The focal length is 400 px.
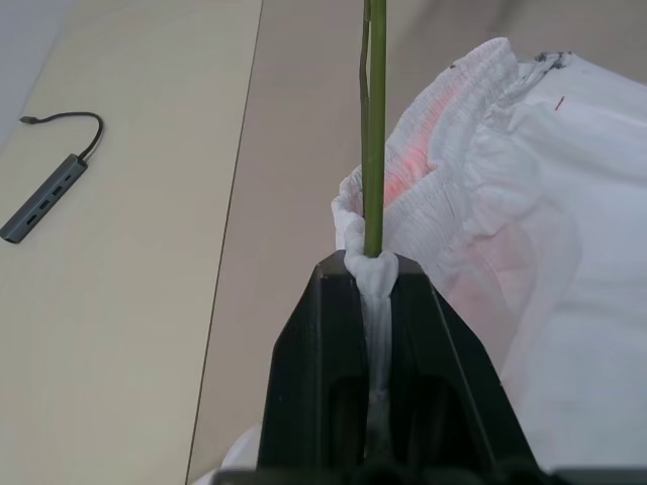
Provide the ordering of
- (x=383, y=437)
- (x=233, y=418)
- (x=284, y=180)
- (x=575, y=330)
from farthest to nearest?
(x=284, y=180) > (x=233, y=418) > (x=575, y=330) > (x=383, y=437)

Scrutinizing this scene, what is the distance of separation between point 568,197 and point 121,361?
1.016 ft

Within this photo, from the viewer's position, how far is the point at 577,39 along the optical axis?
0.27 metres

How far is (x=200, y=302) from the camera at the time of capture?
29.1cm

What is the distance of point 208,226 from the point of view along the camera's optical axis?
0.33m

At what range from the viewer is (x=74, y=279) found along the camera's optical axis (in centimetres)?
35.7

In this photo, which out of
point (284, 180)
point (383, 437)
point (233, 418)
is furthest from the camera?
point (284, 180)

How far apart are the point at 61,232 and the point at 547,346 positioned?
16.86 inches

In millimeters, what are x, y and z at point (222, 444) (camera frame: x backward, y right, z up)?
(-236, -60, -120)

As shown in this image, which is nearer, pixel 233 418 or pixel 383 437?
pixel 383 437

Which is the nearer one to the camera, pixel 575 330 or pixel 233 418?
pixel 575 330

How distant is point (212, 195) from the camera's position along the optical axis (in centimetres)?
34.0

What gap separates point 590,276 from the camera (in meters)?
0.19

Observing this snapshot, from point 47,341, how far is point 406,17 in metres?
0.42

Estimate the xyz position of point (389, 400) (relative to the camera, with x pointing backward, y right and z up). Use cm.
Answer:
(-7.0, 1.2, -2.8)

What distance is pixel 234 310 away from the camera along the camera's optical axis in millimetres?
277

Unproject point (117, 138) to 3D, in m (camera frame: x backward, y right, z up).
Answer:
(-0.436, -0.226, 0.116)

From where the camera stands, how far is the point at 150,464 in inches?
9.60

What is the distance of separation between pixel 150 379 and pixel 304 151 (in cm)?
20.5

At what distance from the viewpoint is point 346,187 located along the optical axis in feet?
0.36

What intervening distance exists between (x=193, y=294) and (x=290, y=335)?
0.818 feet

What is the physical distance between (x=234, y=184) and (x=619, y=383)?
11.22 inches

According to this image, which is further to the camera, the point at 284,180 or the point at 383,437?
the point at 284,180
